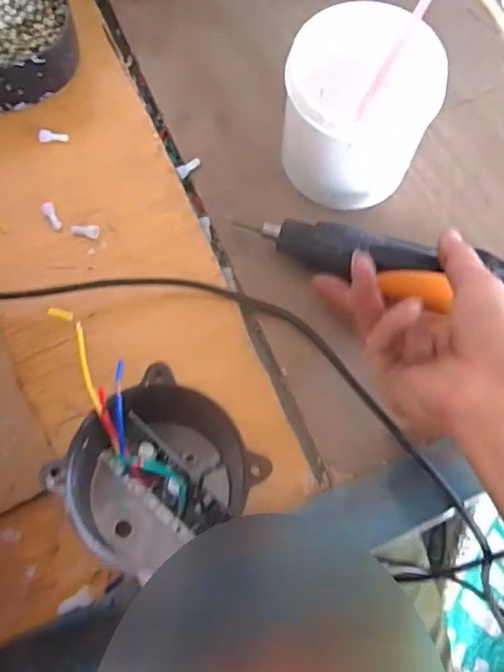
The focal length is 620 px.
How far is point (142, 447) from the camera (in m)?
0.31
